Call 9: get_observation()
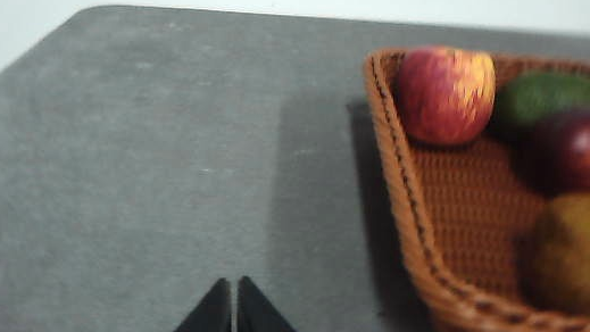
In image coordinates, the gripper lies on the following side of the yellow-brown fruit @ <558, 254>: left.
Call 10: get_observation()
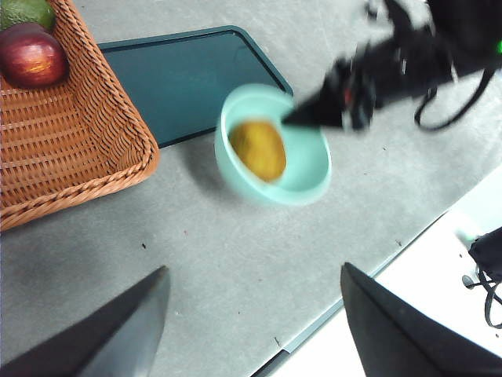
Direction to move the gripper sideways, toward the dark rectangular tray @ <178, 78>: left.
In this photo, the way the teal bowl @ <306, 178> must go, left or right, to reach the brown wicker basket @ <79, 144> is left.
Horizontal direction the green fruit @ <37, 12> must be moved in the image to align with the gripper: right.
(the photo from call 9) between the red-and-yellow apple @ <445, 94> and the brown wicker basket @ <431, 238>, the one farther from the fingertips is the red-and-yellow apple.
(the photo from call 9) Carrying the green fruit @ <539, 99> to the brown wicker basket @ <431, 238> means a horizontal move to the left in the frame.
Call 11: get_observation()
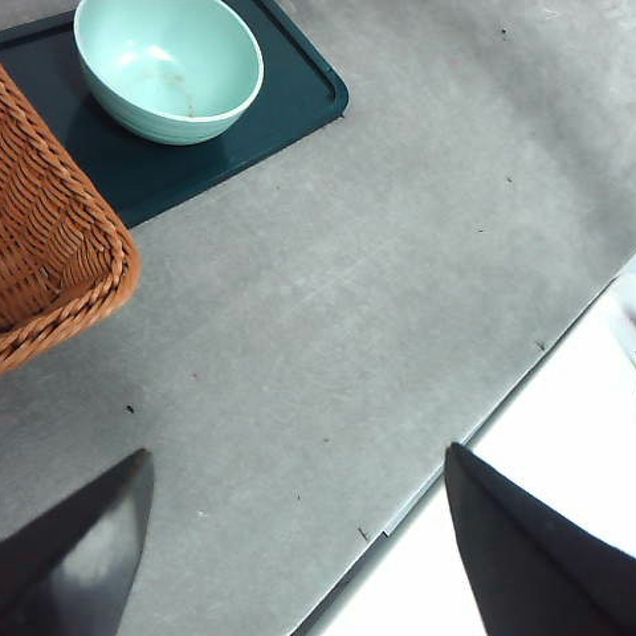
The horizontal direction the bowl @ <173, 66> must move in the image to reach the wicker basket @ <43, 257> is left.
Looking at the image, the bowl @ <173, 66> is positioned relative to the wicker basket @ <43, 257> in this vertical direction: up.
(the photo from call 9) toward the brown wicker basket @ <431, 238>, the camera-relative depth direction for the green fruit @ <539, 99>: closer
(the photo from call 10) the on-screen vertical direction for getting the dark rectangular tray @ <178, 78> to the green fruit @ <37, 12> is up
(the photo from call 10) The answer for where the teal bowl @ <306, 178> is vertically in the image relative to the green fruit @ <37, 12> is down.
